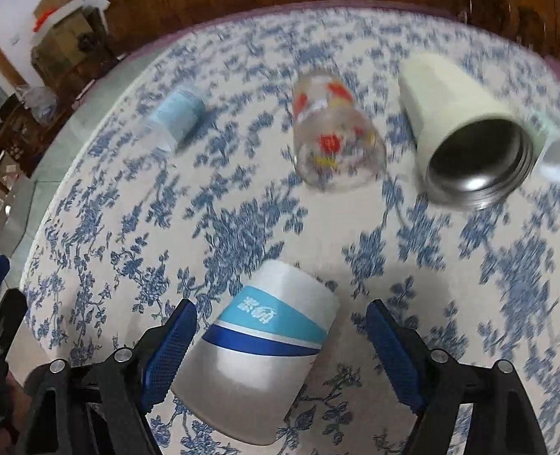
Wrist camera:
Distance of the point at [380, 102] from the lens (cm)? 23.4 cm
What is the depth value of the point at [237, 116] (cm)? 27.1 cm
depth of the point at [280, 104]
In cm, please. 26.4 cm
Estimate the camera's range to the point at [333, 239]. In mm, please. 178 mm
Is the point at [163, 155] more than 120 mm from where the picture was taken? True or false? true
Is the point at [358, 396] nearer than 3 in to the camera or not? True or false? false
